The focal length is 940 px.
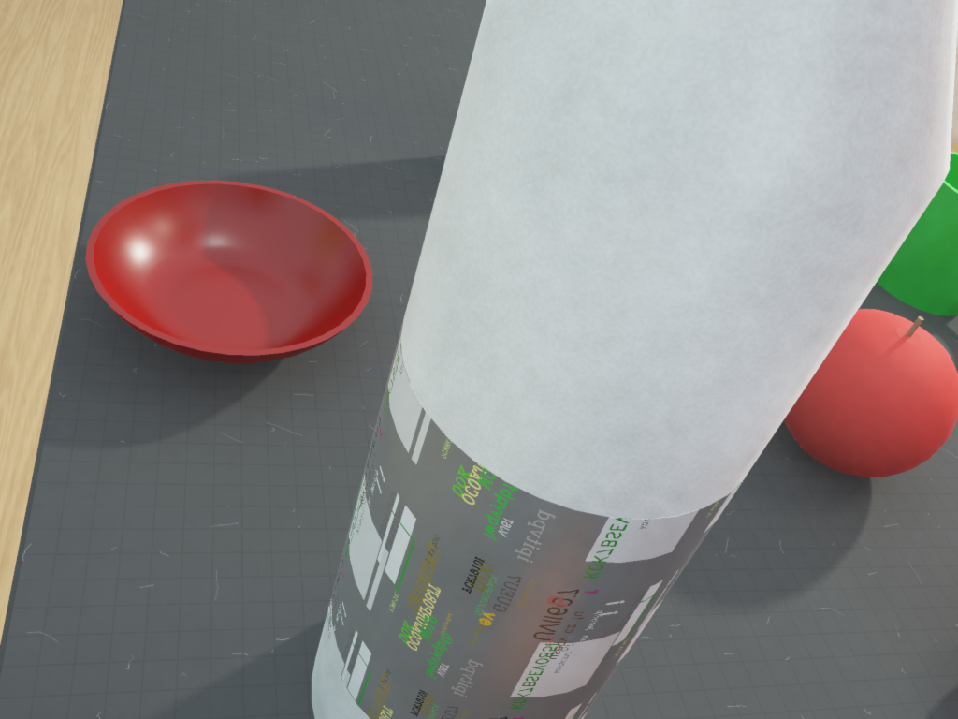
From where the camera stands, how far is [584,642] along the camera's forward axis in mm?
226

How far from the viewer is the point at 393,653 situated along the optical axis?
0.245 meters

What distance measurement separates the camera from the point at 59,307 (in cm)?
162.5

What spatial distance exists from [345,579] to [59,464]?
151mm

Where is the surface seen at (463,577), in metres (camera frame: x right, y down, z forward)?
(-0.003, 0.049, 0.213)

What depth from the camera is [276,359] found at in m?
0.390

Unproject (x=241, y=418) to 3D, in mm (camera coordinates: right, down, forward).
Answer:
(-98, 25, 390)

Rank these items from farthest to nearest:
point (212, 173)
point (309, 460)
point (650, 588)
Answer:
1. point (212, 173)
2. point (309, 460)
3. point (650, 588)

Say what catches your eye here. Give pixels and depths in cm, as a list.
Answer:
- bowl [228, 271]: 44.9 cm

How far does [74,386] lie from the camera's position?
0.381 m

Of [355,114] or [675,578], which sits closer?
[675,578]

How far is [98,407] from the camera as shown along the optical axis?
0.376 m

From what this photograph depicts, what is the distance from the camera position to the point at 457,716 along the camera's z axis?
0.248 metres

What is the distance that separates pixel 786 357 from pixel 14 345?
159.3cm

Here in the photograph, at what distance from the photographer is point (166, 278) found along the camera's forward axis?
17.11 inches

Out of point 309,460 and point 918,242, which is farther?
point 918,242

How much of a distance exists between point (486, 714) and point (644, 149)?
0.538 ft

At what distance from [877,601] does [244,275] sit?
32.0 centimetres
